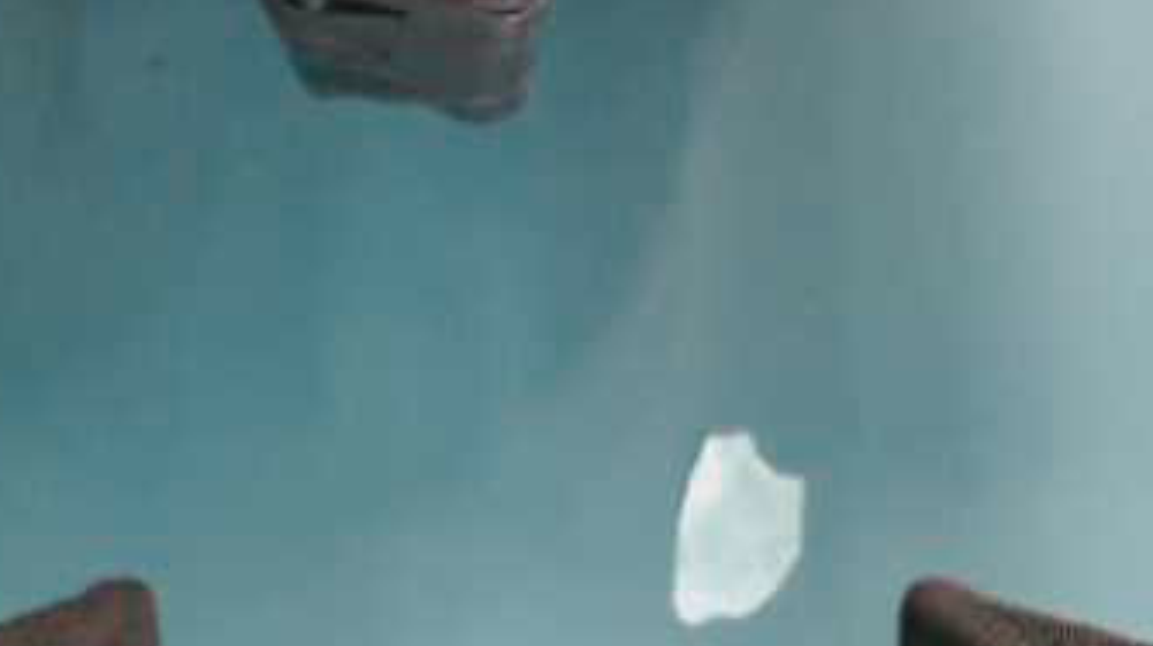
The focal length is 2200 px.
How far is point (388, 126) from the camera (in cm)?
21.4
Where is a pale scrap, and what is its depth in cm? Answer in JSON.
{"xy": [740, 533], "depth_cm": 21.2}
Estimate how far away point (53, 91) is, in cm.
21.4
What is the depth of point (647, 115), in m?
0.214
